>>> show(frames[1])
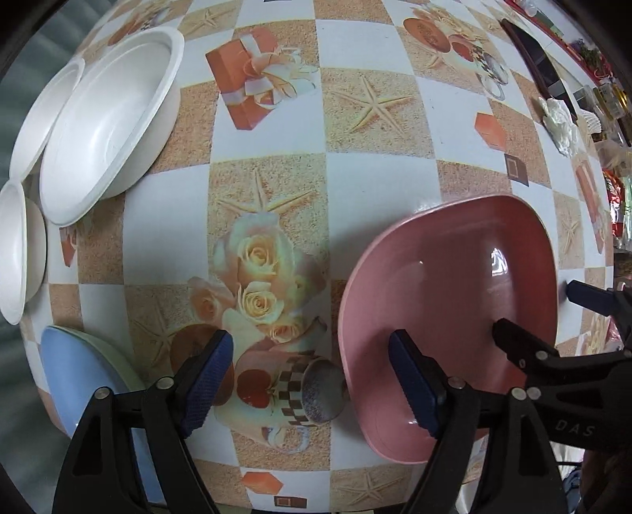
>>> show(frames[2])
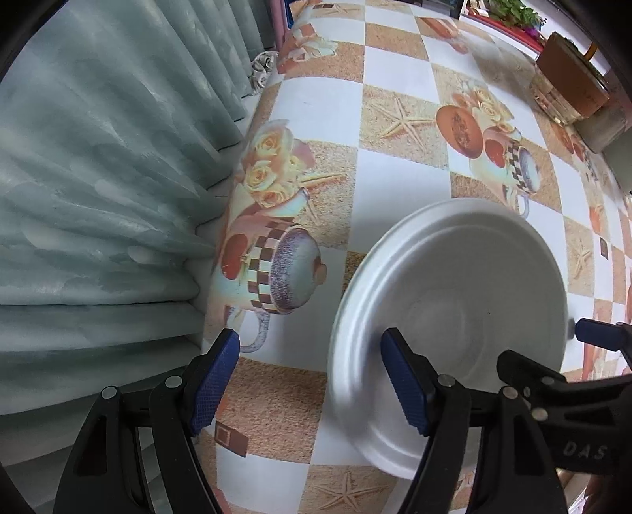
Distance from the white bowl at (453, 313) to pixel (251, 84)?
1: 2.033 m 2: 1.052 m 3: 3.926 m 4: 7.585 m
2
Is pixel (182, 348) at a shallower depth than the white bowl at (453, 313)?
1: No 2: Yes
1
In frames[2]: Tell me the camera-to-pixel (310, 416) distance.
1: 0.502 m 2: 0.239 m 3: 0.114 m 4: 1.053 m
3
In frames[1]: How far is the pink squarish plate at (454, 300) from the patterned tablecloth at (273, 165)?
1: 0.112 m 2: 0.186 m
1
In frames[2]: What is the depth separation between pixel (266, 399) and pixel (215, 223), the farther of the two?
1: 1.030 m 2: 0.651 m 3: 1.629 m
2
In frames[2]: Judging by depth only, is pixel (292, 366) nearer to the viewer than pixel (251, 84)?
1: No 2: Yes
2
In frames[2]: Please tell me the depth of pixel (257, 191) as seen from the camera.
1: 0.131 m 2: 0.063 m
1
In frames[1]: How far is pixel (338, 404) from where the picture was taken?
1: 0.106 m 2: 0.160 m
1
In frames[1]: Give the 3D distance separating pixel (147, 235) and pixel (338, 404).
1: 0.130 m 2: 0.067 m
1
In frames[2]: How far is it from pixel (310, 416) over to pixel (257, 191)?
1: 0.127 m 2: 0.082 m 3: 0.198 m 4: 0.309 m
1
